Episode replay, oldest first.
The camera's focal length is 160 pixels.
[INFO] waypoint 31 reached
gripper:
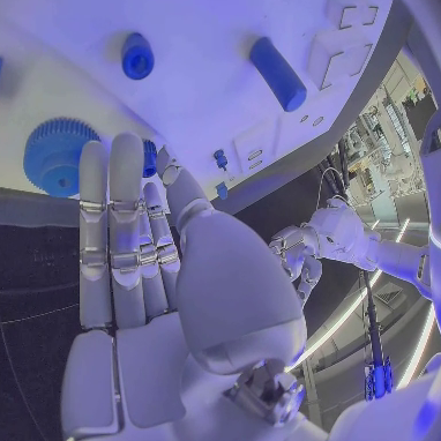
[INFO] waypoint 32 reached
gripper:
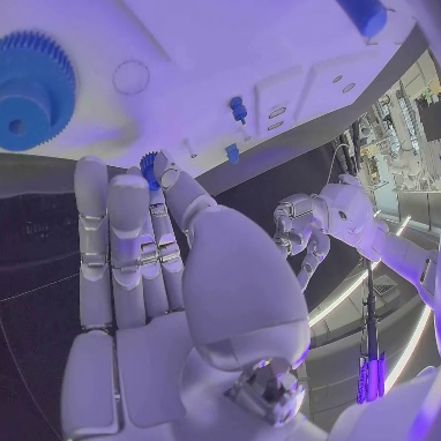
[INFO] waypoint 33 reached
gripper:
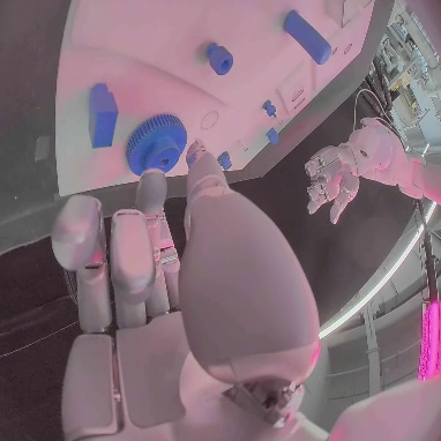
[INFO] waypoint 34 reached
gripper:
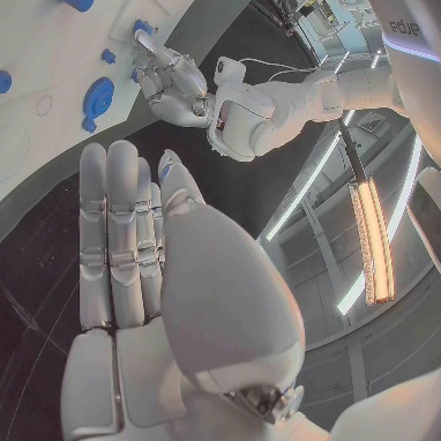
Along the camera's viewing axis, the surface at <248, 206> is 1.393 m out.
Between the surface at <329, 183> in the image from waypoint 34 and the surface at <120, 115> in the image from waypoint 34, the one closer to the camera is the surface at <120, 115> in the image from waypoint 34.
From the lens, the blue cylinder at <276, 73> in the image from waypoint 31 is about 0.070 m away.
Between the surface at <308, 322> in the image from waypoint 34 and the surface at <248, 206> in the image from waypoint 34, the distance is 2.143 m.
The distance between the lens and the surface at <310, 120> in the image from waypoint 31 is 0.200 m.
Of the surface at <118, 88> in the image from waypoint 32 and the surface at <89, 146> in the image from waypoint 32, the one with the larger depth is the surface at <89, 146> in the image from waypoint 32.
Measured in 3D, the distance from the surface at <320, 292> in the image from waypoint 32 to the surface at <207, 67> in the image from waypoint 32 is 1.614 m.
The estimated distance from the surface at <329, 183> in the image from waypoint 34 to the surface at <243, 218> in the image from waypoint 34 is 2.692 m.
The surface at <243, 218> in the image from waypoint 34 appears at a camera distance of 1.421 m.
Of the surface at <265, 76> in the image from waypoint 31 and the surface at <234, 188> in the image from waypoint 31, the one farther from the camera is the surface at <234, 188> in the image from waypoint 31.
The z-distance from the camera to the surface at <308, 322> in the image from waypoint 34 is 2.259 m.
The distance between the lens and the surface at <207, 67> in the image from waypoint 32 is 0.088 m.
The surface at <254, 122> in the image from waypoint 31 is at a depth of 0.154 m.
